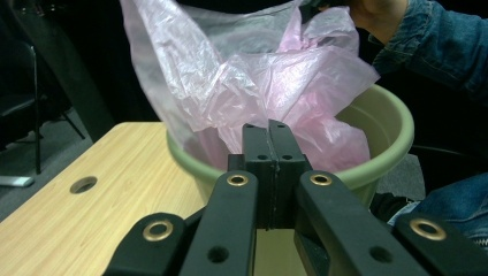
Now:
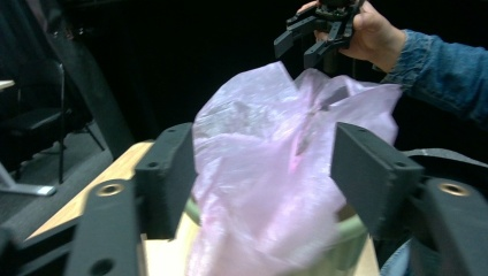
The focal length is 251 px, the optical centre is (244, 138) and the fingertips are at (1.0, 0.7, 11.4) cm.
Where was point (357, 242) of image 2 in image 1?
[371, 186]
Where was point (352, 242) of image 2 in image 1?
[367, 187]
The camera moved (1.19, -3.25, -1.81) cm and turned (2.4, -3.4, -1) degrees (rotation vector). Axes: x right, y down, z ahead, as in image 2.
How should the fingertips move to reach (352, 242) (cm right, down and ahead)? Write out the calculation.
Same point in image 1: (367, 187)
Lens distortion: small
With the camera's turn undone = (367, 187) rotated by (-2.4, 3.4, 1) degrees = (386, 202)
Parallax in y = 202 - 242 = -40 px
Pixels from centre = 202 - 138 = 64 px
Depth = (focal length * move down - pixels from centre * move ahead) / parallax = (251 * (-3.25) - 64 * (-1.81)) / (-40) = (-815.75 - (-115.84)) / (-40) = -699.91 / (-40) = 17.5 cm
Right of the camera = (x - centre x) * depth / focal length = (352 - 244) * 17.5 / 251 = 7.5 cm
Down from the camera = (y - centre y) * depth / focal length = (242 - 138) * 17.5 / 251 = 7.3 cm
From the fingertips = (right, down, depth) - fingertips = (7.5, 7.3, 17.5) - (1.0, 0.7, 11.4) = (6.5, 6.6, 6.1) cm
If I closed now, would that point be between the fingertips? no
